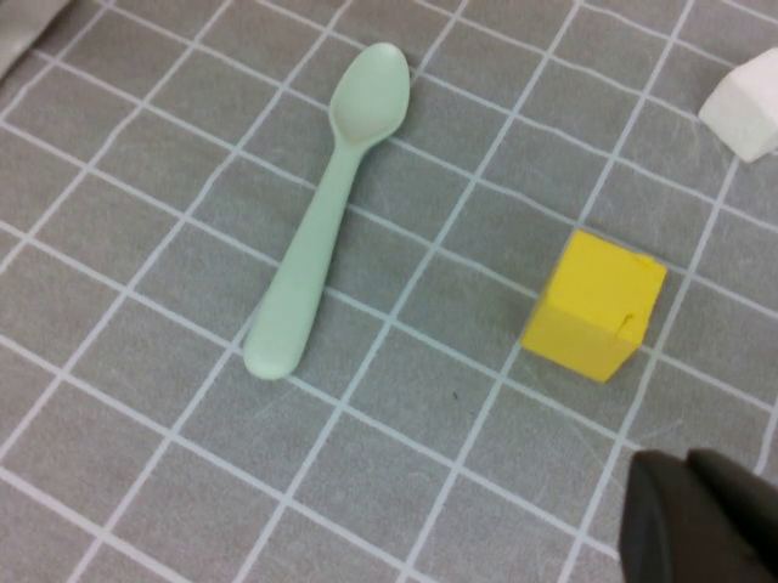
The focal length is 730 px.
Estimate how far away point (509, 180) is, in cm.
32.1
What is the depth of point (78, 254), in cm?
29.5
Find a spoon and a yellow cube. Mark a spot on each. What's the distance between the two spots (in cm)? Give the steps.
Spoon: at (368, 106), depth ≈ 32.7 cm
Yellow cube: at (596, 304), depth ≈ 25.7 cm
Offset across the image ≈ 12.0 cm
Depth offset = 32.7 − 25.7 = 7.0 cm
Distance = √(offset across the image² + depth offset²) = √(12.0² + 7.0²) = 13.9 cm
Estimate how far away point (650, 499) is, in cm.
10.4
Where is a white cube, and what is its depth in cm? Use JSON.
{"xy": [742, 109], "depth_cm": 31.7}
